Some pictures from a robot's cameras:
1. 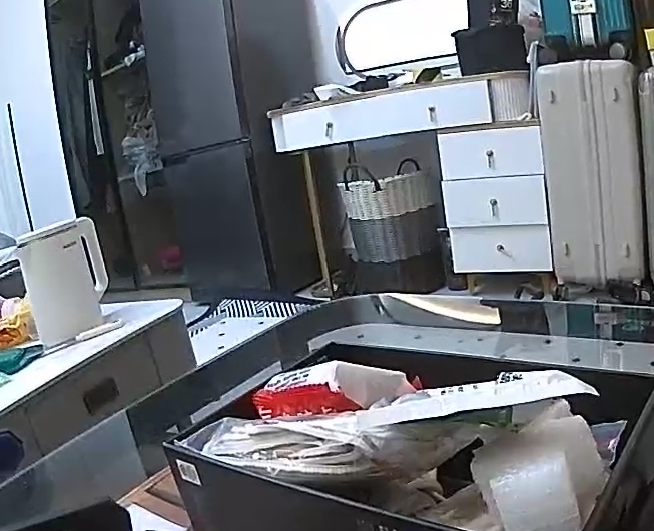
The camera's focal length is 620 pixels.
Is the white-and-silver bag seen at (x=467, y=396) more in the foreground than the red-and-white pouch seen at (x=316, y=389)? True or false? True
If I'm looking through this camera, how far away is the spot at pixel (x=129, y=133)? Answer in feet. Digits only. 9.2
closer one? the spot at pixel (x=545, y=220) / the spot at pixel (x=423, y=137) spot at pixel (x=545, y=220)
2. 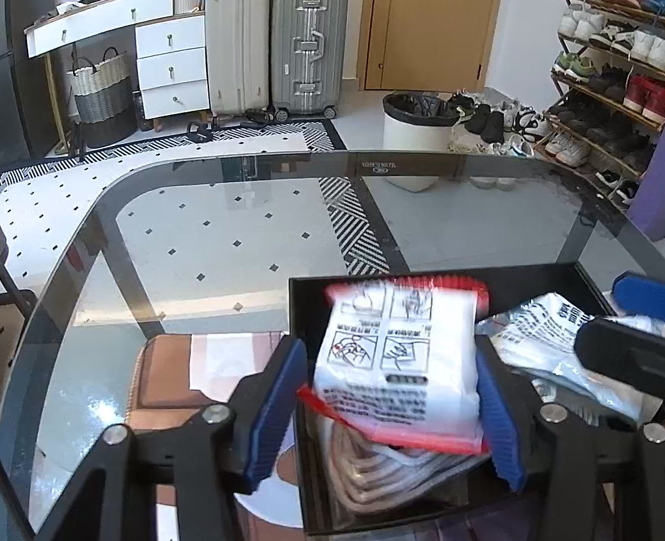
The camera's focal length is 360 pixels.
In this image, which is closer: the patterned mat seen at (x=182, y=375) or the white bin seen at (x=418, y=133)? patterned mat
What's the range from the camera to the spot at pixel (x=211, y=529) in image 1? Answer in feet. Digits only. 0.8
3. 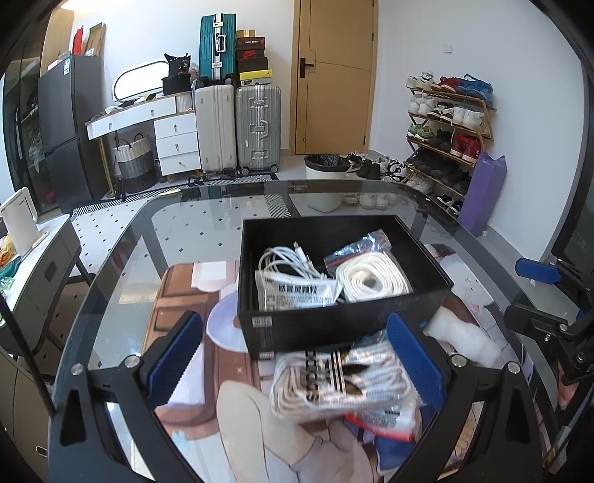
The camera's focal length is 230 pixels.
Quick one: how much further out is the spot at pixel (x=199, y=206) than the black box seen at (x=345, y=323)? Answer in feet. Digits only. 0.8
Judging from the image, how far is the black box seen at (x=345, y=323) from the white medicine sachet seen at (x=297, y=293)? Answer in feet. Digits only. 0.2
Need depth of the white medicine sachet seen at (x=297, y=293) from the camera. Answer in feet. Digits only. 0.7
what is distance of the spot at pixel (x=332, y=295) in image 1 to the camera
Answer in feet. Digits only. 7.7
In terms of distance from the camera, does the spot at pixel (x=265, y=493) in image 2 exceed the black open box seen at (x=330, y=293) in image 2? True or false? True
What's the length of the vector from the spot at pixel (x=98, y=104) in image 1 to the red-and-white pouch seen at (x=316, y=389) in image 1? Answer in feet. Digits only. 9.7
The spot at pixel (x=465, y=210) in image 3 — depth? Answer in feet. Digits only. 3.7
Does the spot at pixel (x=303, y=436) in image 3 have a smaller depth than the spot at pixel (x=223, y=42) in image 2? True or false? True
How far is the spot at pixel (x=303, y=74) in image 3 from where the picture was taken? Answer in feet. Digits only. 5.7
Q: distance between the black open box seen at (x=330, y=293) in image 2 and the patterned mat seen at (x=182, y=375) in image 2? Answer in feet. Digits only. 0.5
